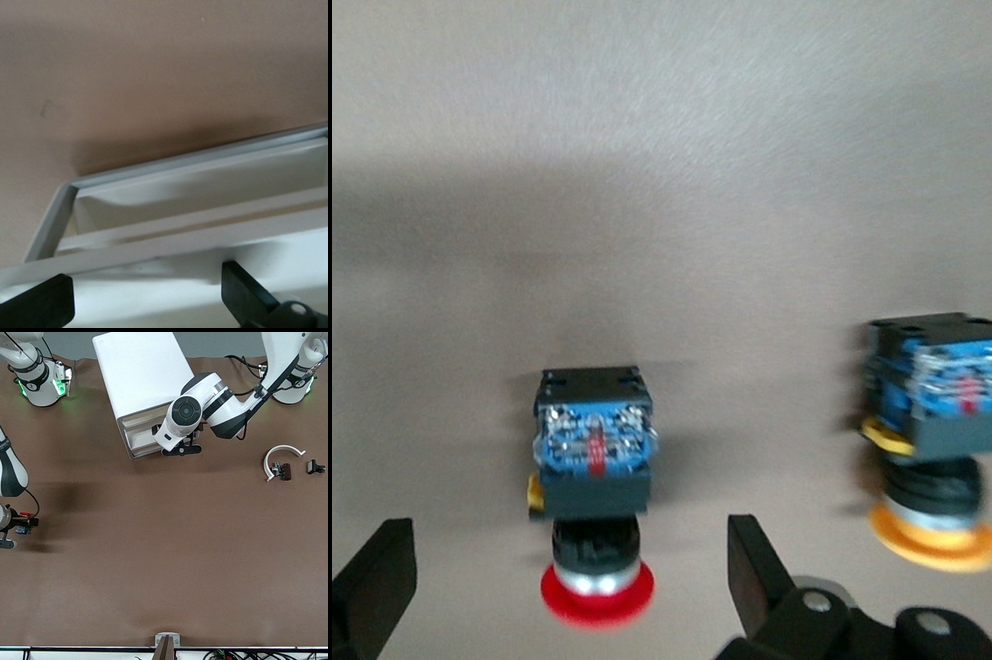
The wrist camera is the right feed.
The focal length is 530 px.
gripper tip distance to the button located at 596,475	21 mm
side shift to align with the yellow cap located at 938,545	119 mm to the right
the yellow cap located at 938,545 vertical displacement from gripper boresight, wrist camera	10 mm down
